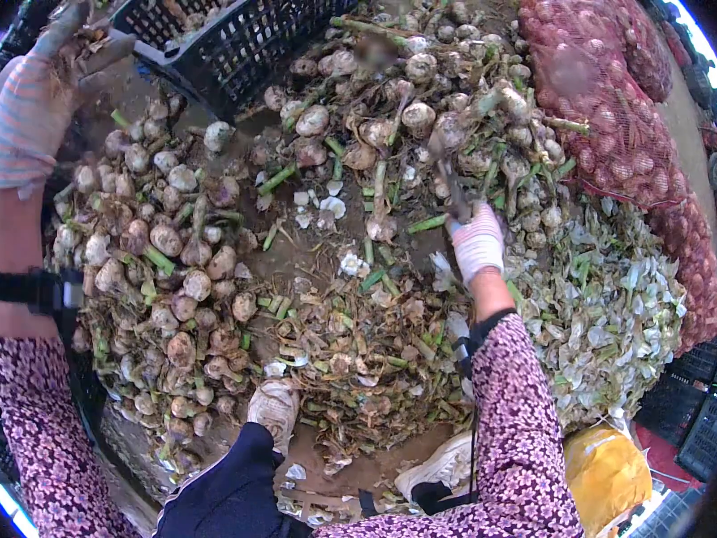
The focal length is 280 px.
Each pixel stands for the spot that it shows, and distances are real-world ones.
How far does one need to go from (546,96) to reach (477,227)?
35.1cm

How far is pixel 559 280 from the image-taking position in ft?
1.570

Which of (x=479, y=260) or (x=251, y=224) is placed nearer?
(x=479, y=260)

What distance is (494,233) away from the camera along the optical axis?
0.378 meters

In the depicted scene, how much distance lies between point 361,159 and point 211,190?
9.50 inches

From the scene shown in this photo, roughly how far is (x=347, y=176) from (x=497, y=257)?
0.282 meters

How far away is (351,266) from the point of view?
0.471 meters

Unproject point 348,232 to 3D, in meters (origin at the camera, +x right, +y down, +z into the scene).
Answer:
(-0.017, -0.064, 0.481)

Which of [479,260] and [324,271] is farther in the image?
[324,271]

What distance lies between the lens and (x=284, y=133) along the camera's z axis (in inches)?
16.85

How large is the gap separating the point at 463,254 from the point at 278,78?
1.476ft

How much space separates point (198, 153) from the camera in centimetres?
42.5

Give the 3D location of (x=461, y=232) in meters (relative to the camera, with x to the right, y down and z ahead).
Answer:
(0.154, -0.054, 0.393)

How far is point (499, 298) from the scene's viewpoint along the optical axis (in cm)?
33.5

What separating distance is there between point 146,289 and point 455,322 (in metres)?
0.515

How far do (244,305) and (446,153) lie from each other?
0.390 m

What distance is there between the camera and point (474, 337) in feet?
1.140

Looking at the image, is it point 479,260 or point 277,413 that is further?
point 277,413

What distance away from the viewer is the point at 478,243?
14.75 inches

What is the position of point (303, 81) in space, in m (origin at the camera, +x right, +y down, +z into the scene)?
(-0.100, -0.352, 0.424)

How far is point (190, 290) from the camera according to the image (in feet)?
1.187
